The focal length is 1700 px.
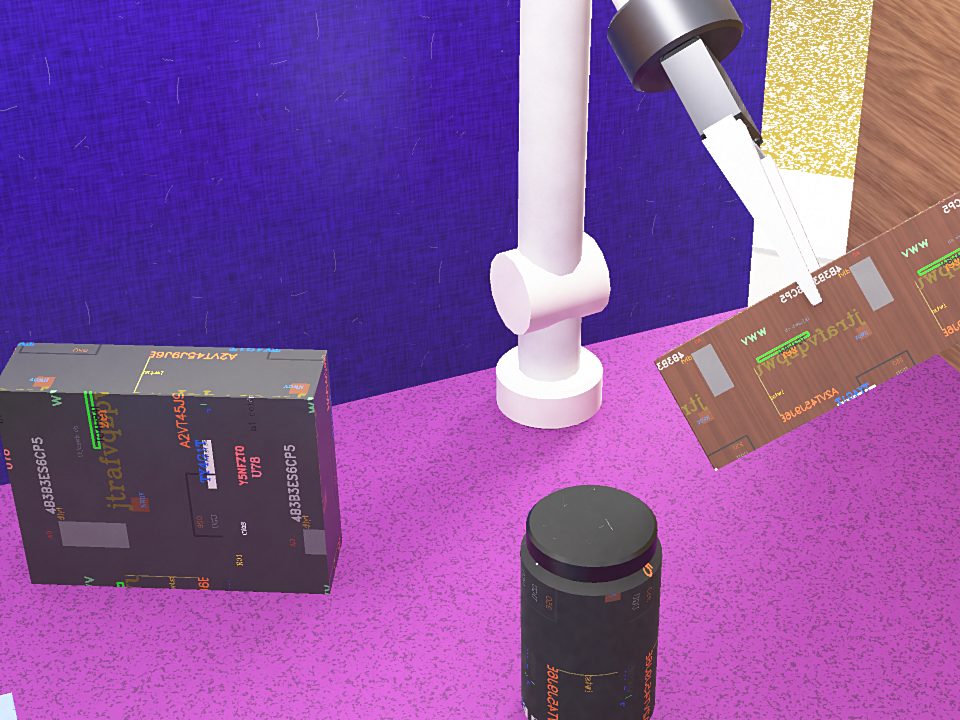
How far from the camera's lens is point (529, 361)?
4.227 ft

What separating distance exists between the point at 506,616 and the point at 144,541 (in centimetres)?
24.5

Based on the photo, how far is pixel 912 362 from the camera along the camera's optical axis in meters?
0.922

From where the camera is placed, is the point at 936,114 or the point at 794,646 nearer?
the point at 794,646

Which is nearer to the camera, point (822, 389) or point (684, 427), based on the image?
point (822, 389)

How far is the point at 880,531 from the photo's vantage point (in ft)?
3.895

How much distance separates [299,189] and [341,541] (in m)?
0.382

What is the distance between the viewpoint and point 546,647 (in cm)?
98.1

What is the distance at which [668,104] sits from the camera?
155.0 centimetres

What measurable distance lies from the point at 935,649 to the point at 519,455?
340mm

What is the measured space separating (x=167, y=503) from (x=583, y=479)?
1.019ft

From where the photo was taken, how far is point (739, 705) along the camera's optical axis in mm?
1046

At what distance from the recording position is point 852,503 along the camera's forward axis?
1.215 m

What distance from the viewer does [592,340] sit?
1653 mm

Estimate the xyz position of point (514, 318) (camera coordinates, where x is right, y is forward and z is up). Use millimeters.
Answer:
(26, 1263, 31)

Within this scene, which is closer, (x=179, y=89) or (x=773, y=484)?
(x=773, y=484)

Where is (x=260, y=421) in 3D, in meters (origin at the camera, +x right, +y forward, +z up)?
(-0.138, 1.068, -0.039)
